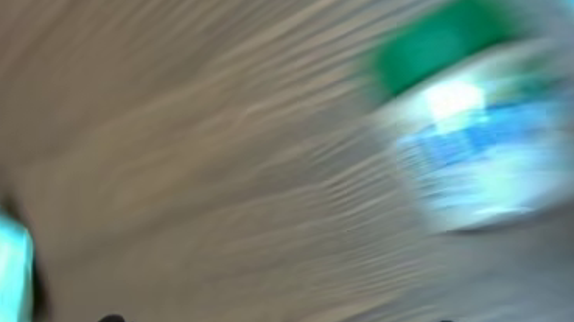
Given a maximum jaw aperture of 1.5 cm, is the green lid narrow enough to be grasped between the jaws? no
Should the green lid go left or right if it is to be horizontally centred in this photo? left
